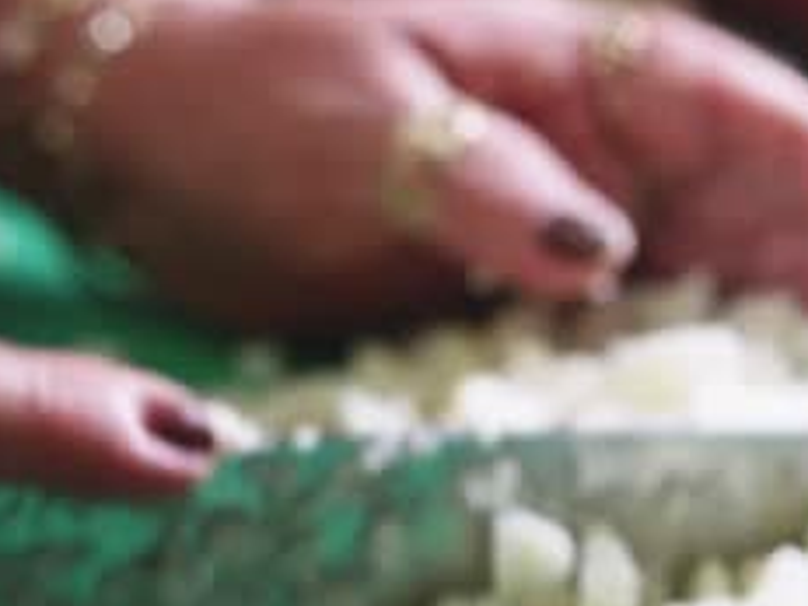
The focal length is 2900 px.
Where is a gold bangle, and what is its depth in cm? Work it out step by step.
Pixel: (85, 75)
Endpoints: (40, 148), (134, 1)
Size in pixels = √((134 − 40)² + (148 − 1)²) = 174 px
Actual size ≈ 3.3 cm
Distance from the camera = focal length × actual size / size in pixels = 2900 × 3.3 / 174 = 55.0 cm
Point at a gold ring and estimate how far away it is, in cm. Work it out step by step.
Pixel: (428, 162)
Endpoints: (393, 222), (463, 99)
Size in pixels = √((463 − 393)² + (222 − 99)²) = 142 px
Actual size ≈ 2.5 cm
Distance from the camera = focal length × actual size / size in pixels = 2900 × 2.5 / 142 = 51.1 cm
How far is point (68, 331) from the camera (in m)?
0.57
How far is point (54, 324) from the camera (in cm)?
57.4
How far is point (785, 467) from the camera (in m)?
0.48
